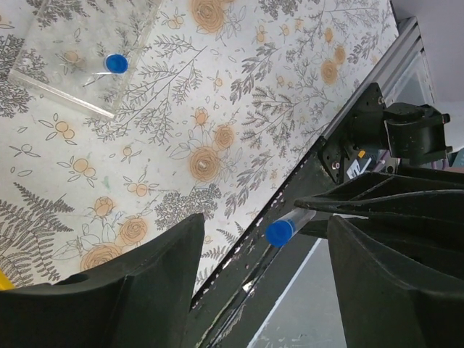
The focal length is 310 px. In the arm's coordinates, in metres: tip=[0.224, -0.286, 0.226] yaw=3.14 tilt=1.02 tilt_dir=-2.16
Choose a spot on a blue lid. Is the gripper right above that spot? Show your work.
Blue lid: at (278, 233)
Where the gripper would land: (122, 182)
Offset right in the picture ≈ 0.016 m
Offset up in the picture ≈ -0.013 m
Picture right, in the arm's axes = (cos(yaw), sin(yaw)) = (cos(3.14), sin(3.14)) = (-1.000, 0.002)
Picture up, in the arm's axes = (-sin(yaw), cos(yaw)) = (-0.002, -1.000)
Move = offset right × picture right + offset up × picture up = 0.016 × (-1.000, 0.002) + (-0.013) × (-0.002, -1.000) = (-0.016, 0.013) m
Target = tip + move = (0.224, -0.286) + (-0.016, 0.013) = (0.208, -0.273) m
Length of the move = √((-0.016)² + 0.013²) = 0.021 m
Lined up (within 0.02 m)? 0.021 ≥ 0.02, so no
